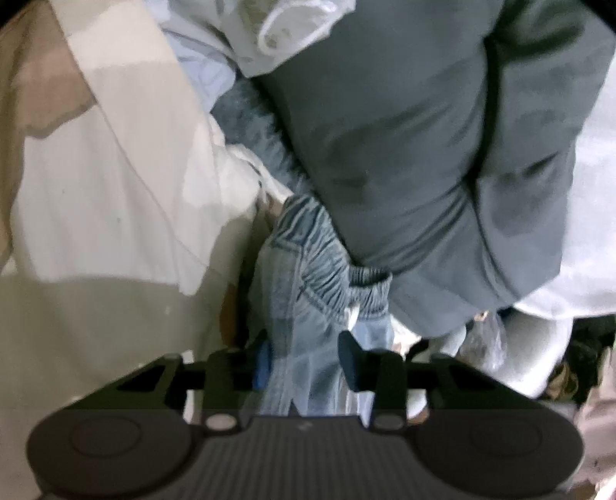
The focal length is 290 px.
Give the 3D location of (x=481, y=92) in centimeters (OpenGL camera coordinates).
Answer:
(15.8, 15.8, -17.5)

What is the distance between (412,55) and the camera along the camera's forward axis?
0.476 feet

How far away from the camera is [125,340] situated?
0.093m

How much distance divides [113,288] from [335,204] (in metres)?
0.256

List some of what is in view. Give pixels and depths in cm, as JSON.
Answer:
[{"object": "cream sheet", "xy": [96, 192], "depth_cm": 7.0}, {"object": "dark grey pillow", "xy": [424, 154], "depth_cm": 22.7}]

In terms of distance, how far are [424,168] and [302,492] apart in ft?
0.900

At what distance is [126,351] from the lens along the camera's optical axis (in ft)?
0.306

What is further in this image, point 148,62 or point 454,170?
point 454,170

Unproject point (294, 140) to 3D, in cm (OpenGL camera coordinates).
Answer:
(-0.7, 11.9, -23.9)

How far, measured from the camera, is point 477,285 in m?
0.419

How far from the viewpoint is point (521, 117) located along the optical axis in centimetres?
17.6

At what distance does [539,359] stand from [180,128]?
37.05 inches

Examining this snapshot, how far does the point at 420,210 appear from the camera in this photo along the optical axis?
30.3 cm

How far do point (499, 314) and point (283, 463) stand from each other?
3.049 feet

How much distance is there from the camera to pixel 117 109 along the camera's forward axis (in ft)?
0.224

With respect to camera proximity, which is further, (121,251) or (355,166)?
(355,166)

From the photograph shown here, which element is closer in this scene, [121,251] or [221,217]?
[121,251]

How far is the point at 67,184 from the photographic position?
0.059m
